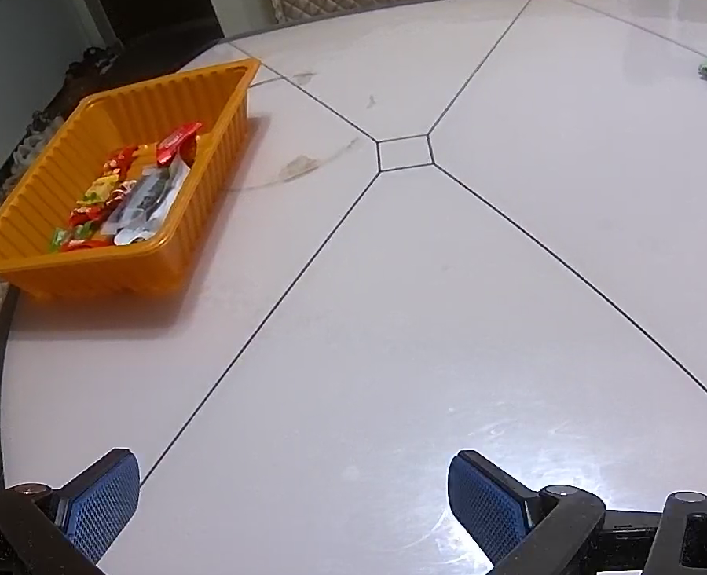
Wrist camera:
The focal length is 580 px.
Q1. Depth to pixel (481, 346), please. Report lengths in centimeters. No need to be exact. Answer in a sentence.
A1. The camera sees pixel (481, 346) at a depth of 34 cm.

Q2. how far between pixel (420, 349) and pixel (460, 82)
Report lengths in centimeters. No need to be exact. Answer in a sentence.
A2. The direct distance between pixel (420, 349) and pixel (460, 82) works out to 32 cm.

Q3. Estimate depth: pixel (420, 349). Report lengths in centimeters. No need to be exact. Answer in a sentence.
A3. The z-distance from the camera to pixel (420, 349) is 35 cm.

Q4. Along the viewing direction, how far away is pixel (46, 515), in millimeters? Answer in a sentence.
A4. The camera is separated from pixel (46, 515) by 83 mm.

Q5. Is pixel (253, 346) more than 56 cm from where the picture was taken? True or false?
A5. False.

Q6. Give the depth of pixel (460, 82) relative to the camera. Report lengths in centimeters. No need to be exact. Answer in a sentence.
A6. Pixel (460, 82) has a depth from the camera of 56 cm.

